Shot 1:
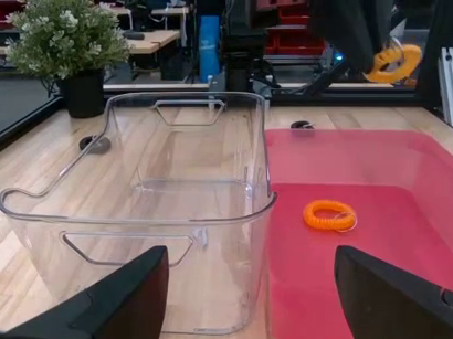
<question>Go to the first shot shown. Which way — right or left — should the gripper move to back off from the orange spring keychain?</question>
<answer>Left</answer>
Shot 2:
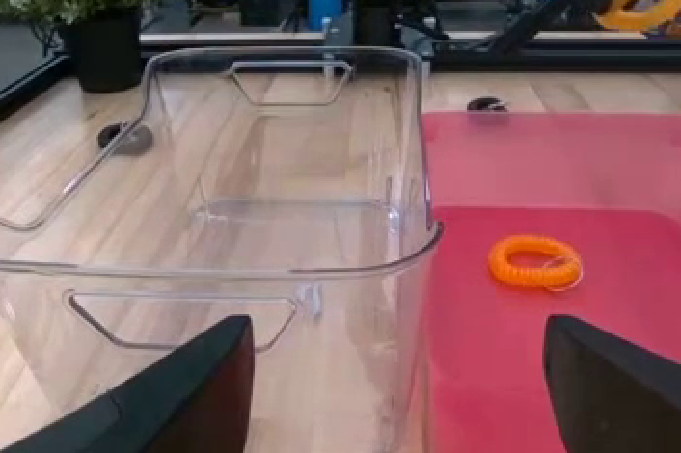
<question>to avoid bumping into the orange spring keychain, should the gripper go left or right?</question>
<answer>Left</answer>
